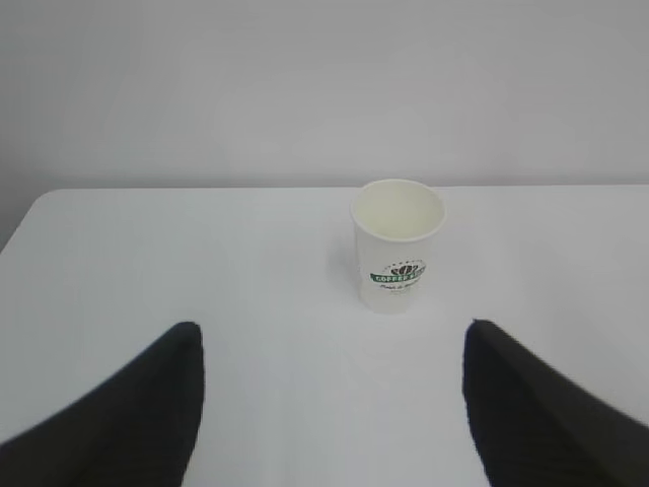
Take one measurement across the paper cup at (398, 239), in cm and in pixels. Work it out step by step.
Physical span ≈ 13.8 cm
Edges: (398, 180), (398, 312)
Span in pixels = 312 - 180 = 132 px
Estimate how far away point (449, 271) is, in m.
0.570
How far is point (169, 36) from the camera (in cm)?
57.0
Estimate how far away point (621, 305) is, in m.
0.532
